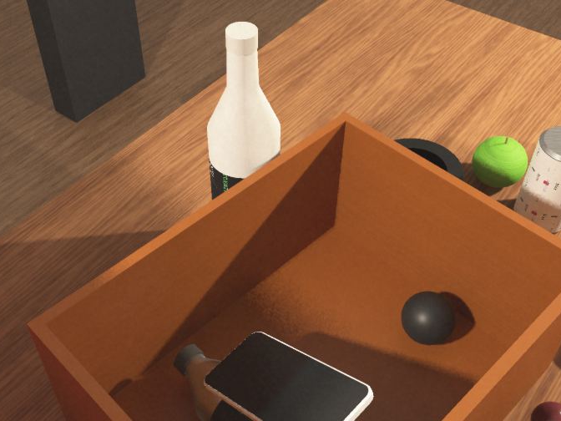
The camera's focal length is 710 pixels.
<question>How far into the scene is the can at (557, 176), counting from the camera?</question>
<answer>82.6cm</answer>
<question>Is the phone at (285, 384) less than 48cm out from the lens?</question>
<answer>no</answer>
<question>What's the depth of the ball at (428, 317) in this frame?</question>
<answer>73.8cm</answer>
